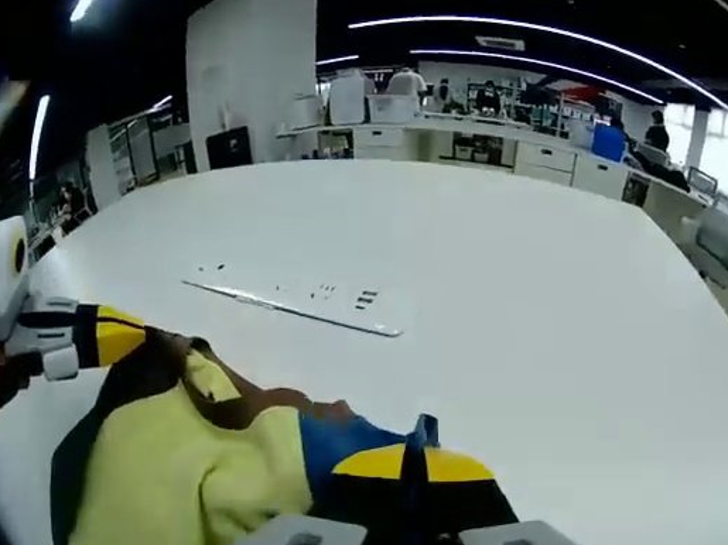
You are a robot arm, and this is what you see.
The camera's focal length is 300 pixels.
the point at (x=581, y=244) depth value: 0.34 m
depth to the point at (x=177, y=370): 0.18 m
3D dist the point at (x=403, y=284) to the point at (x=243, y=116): 2.70 m
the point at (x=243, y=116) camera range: 2.27 m
